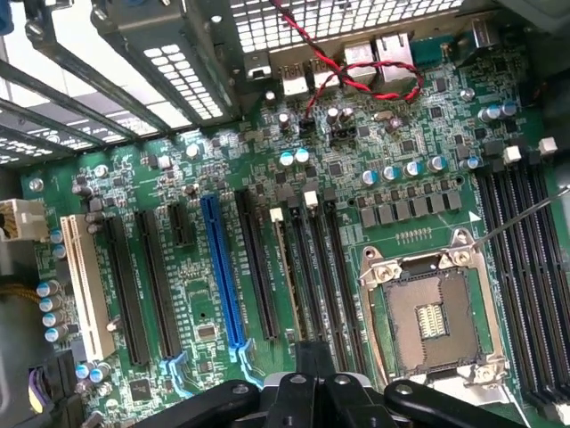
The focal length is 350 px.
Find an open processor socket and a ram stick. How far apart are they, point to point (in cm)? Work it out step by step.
Open processor socket: pixel (429, 312), depth ≈ 21.0 cm
Ram stick: pixel (287, 277), depth ≈ 20.8 cm
Difference across the image ≈ 8.9 cm
Depth difference = 21.0 − 20.8 = 0.2 cm
Straight-line distance = √(difference across the image² + depth difference²) = √(8.9² + 0.2²) = 8.9 cm
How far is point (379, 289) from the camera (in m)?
0.211
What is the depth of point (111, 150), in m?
0.216
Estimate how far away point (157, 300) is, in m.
0.206
